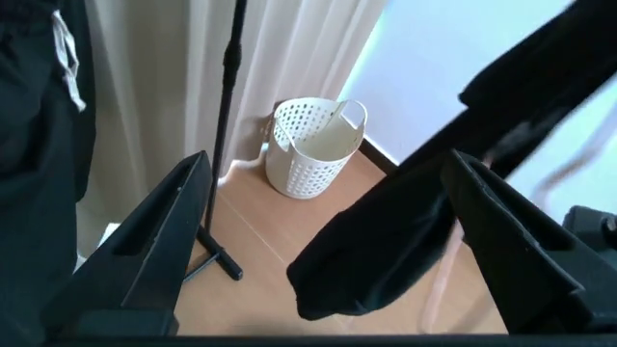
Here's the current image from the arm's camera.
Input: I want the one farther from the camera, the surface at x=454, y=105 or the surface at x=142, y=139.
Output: The surface at x=454, y=105.
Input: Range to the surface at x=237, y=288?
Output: 113.1 centimeters.
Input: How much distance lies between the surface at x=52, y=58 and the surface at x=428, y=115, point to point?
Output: 138.9 centimeters.
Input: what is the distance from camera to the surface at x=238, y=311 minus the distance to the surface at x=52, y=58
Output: 69.8 centimeters.
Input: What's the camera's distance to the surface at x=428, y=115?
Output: 145.4 centimeters.
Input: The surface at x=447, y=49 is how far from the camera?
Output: 127.6 centimeters.
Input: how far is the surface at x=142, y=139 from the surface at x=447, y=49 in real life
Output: 119.2 centimeters.
